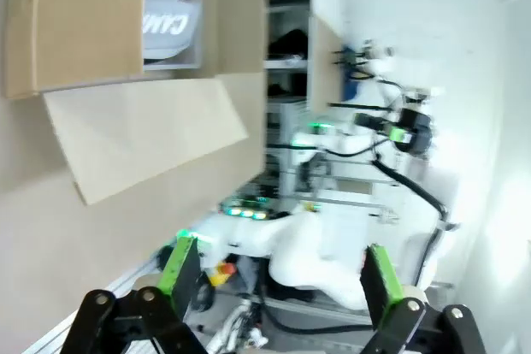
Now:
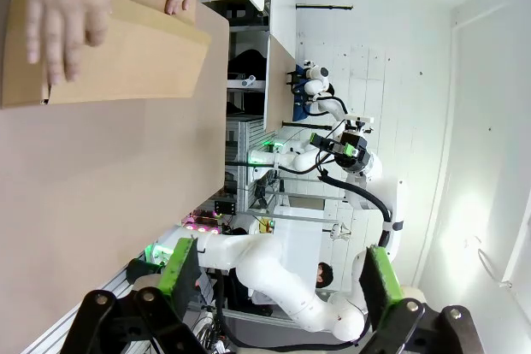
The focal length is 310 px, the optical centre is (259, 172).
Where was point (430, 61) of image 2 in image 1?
[479, 40]
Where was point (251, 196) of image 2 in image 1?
[296, 179]
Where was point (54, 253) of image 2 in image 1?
[68, 244]
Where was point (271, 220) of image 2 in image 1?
[314, 204]
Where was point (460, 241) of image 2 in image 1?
[508, 231]
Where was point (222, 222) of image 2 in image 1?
[266, 206]
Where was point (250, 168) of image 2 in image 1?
[294, 151]
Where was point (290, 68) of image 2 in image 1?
[335, 48]
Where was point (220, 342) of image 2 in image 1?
[255, 330]
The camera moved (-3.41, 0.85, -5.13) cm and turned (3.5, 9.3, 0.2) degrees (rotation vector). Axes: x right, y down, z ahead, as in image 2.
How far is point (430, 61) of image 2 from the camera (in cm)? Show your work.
In image 1: (479, 40)
Lens distortion: too large to triangulate
Depth ≈ 270.6 cm
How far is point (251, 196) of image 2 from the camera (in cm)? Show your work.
In image 1: (296, 179)
Lens distortion: small
With the camera's turn undone = (296, 179) rotated by (-3.5, -9.3, -0.2) degrees = (246, 198)
Shift in x = 246 - 251 = -5 px, too small to triangulate
Depth ≈ 204.2 cm
